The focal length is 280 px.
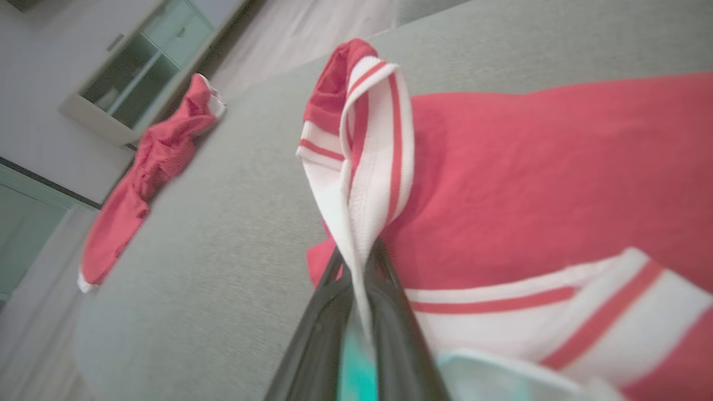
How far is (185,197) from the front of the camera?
335mm

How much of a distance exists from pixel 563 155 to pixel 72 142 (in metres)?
2.360

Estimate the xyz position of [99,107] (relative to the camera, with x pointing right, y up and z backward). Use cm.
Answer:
(-152.0, 68.4, -155.6)

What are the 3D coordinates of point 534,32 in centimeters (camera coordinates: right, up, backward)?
(12.0, 12.9, -17.9)

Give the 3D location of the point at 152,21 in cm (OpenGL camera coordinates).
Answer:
(-129.7, 128.1, -166.8)

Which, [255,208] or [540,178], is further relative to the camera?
[255,208]

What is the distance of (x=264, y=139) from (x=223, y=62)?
2335 millimetres

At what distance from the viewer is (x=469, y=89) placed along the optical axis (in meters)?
0.180

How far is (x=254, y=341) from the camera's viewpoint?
0.593 ft

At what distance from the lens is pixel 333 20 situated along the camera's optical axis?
1.409m

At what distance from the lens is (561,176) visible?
0.373 ft

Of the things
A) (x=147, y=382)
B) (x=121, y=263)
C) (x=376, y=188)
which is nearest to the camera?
(x=376, y=188)

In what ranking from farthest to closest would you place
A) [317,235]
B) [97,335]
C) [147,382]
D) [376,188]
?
[97,335] → [147,382] → [317,235] → [376,188]

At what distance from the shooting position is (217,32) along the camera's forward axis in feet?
6.600

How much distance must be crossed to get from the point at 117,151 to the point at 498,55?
2.334 m

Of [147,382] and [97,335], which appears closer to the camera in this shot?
[147,382]

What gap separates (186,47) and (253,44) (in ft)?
1.470

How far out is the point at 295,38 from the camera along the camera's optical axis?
5.116 feet

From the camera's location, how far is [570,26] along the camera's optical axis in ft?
0.547

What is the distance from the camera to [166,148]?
369 mm

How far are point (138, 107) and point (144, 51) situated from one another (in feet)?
1.205

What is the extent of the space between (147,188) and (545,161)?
47.4 cm

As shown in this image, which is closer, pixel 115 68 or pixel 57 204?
pixel 115 68
